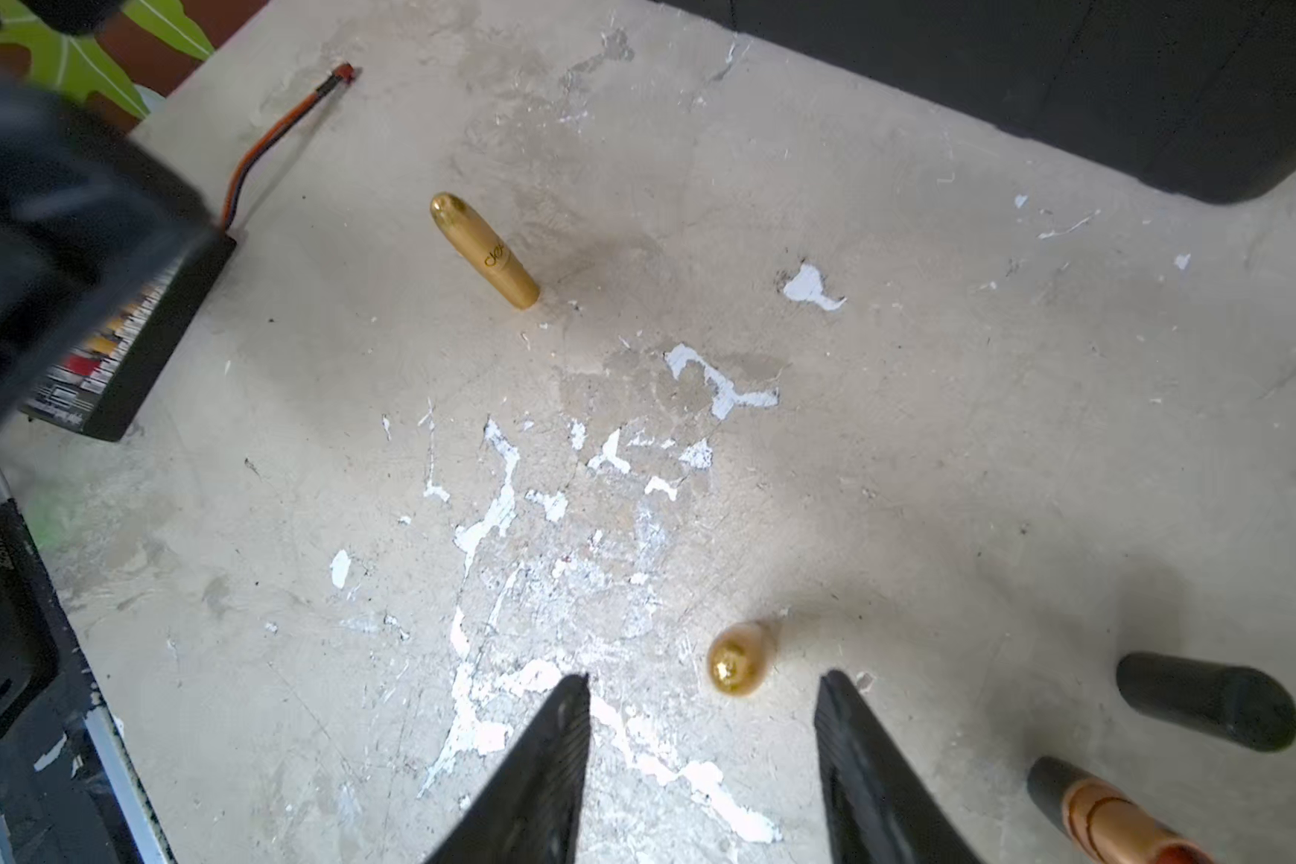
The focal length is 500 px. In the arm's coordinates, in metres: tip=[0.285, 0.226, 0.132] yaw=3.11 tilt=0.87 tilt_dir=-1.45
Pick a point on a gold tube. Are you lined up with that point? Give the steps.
Gold tube: at (735, 660)
Spot straight below the gripper: (733, 680)
Offset right in the image ≈ 0.001 m
Offset up in the image ≈ 0.005 m
Image right, in the arm's axes = (cos(yaw), sin(yaw)) = (cos(3.11), sin(3.11)) = (-1.000, 0.032)
Image up, in the arm's axes = (-sin(yaw), cos(yaw)) = (-0.032, -1.000)
Move = offset right · image right + offset up · image up = 0.001 · (-1.000, 0.032) + 0.005 · (-0.032, -1.000) = (-0.001, -0.005) m
New position = tip + move = (0.285, 0.226) + (-0.001, -0.005) = (0.284, 0.221) m
Length of the move = √((-0.001)² + (-0.005)²) = 0.005 m
Lined up (within 0.02 m)? 0.005 < 0.02, so yes
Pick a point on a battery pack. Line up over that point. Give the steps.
Battery pack: at (133, 341)
Spot straight below the gripper: (733, 680)
Offset right in the image ≈ -0.379 m
Offset up in the image ≈ 0.167 m
Image right, in the arm's axes = (cos(yaw), sin(yaw)) = (cos(3.11), sin(3.11)) = (-1.000, 0.032)
Image up, in the arm's axes = (-sin(yaw), cos(yaw)) = (-0.032, -1.000)
Move = offset right · image right + offset up · image up = -0.379 · (-1.000, 0.032) + 0.167 · (-0.032, -1.000) = (0.374, -0.179) m
New position = tip + move = (0.285, 0.226) + (0.374, -0.179) = (0.659, 0.047) m
Length of the move = √(0.374² + (-0.179)²) = 0.415 m
Lined up before moving (within 0.02 m)? 0.415 ≥ 0.02, so no
